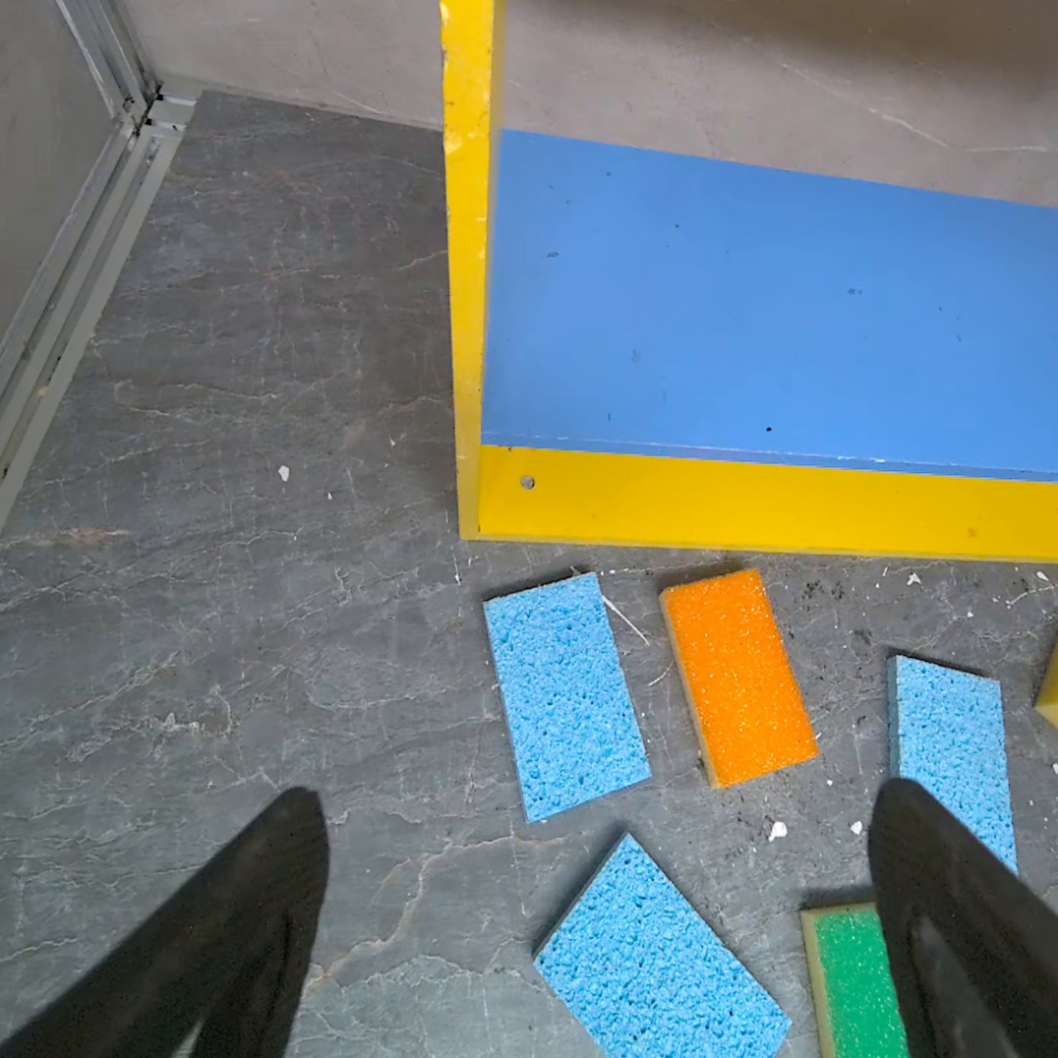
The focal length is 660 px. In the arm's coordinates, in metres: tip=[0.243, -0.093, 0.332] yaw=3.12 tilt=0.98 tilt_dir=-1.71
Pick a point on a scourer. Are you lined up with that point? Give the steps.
Scourer: pixel (855, 1001)
Where the gripper would land if it went straight down: (498, 844)
Offset right in the image ≈ 0.194 m
Offset up in the image ≈ -0.071 m
Image right, in the arm's axes = (cos(yaw), sin(yaw)) = (cos(3.12), sin(3.12)) = (-1.000, 0.022)
Image up, in the arm's axes = (-sin(yaw), cos(yaw)) = (-0.022, -1.000)
Move = offset right * image right + offset up * image up = 0.194 * (-1.000, 0.022) + (-0.071) * (-0.022, -1.000) = (-0.192, 0.075) m
New position = tip + move = (0.243, -0.093) + (-0.192, 0.075) = (0.051, -0.018) m
Length of the move = sqrt((-0.192)^2 + 0.075^2) = 0.206 m
Lined up (within 0.02 m)? 0.206 >= 0.02, so no
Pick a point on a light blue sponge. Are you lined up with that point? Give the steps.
Light blue sponge: pixel (948, 706)
Where the gripper would land if it went straight down: (498, 844)
Offset right in the image ≈ 0.292 m
Offset up in the image ≈ 0.071 m
Image right, in the arm's axes = (cos(yaw), sin(yaw)) = (cos(3.12), sin(3.12)) = (-1.000, 0.022)
Image up, in the arm's axes = (-sin(yaw), cos(yaw)) = (-0.022, -1.000)
Move = offset right * image right + offset up * image up = 0.292 * (-1.000, 0.022) + 0.071 * (-0.022, -1.000) = (-0.294, -0.065) m
New position = tip + move = (0.243, -0.093) + (-0.294, -0.065) = (-0.051, -0.158) m
Length of the move = sqrt((-0.294)^2 + (-0.065)^2) = 0.301 m
Lined up (within 0.02 m)? 0.301 >= 0.02, so no
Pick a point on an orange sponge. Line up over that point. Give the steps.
Orange sponge: pixel (732, 657)
Where the gripper would land if it went straight down: (498, 844)
Offset right in the image ≈ 0.141 m
Offset up in the image ≈ 0.096 m
Image right, in the arm's axes = (cos(yaw), sin(yaw)) = (cos(3.12), sin(3.12)) = (-1.000, 0.022)
Image up, in the arm's axes = (-sin(yaw), cos(yaw)) = (-0.022, -1.000)
Move = offset right * image right + offset up * image up = 0.141 * (-1.000, 0.022) + 0.096 * (-0.022, -1.000) = (-0.143, -0.093) m
New position = tip + move = (0.243, -0.093) + (-0.143, -0.093) = (0.100, -0.186) m
Length of the move = sqrt((-0.143)^2 + (-0.093)^2) = 0.171 m
Lined up already (within 0.02 m)? 0.171 >= 0.02, so no
